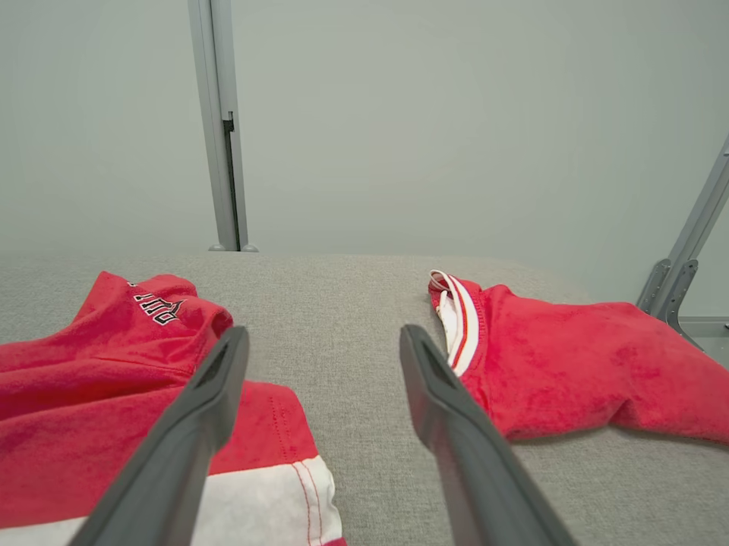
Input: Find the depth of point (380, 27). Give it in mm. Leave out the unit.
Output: 686
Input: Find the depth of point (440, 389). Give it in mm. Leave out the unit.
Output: 84
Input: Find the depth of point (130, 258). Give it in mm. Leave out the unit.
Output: 434
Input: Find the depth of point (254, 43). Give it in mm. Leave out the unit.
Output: 664
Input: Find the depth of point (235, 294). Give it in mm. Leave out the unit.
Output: 354
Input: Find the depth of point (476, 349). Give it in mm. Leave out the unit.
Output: 286
